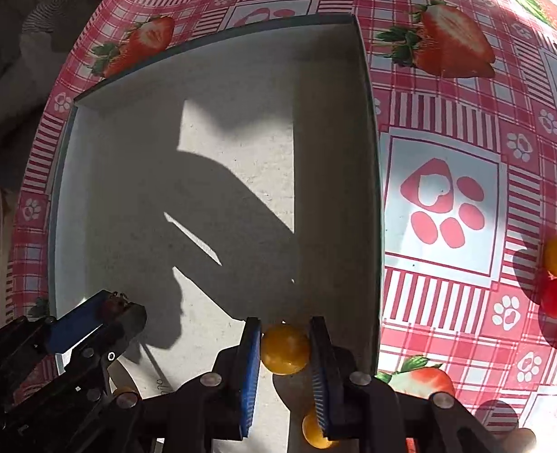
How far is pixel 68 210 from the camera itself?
6.55 inches

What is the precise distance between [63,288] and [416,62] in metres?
0.28

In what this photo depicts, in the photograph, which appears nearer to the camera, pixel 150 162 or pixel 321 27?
pixel 321 27

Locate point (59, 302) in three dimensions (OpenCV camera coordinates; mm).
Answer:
(-162, 50, 152)

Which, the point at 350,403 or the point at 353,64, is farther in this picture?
the point at 353,64

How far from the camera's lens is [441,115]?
0.13 metres

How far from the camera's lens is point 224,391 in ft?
0.23

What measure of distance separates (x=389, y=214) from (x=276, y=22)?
0.12 metres

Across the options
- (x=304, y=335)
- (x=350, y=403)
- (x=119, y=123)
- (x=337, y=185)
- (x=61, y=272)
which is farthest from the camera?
(x=119, y=123)

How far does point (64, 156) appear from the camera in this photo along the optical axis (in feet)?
0.53

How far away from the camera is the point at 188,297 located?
15.0 cm

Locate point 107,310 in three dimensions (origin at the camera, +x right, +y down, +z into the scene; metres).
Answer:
(-0.105, 0.048, 0.142)

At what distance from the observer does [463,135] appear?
0.406 ft

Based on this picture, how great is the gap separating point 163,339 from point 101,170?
139mm

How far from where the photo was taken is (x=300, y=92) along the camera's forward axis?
149mm

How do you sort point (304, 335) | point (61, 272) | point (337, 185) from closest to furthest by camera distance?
point (304, 335)
point (337, 185)
point (61, 272)

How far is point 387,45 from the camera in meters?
0.14

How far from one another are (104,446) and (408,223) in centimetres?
15.0

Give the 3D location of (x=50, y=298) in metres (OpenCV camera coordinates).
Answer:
(-0.165, 0.046, 0.147)

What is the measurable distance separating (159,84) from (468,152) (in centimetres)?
20.2

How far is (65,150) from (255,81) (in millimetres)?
151

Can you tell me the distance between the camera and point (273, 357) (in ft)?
0.35

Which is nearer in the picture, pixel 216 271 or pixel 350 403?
pixel 350 403
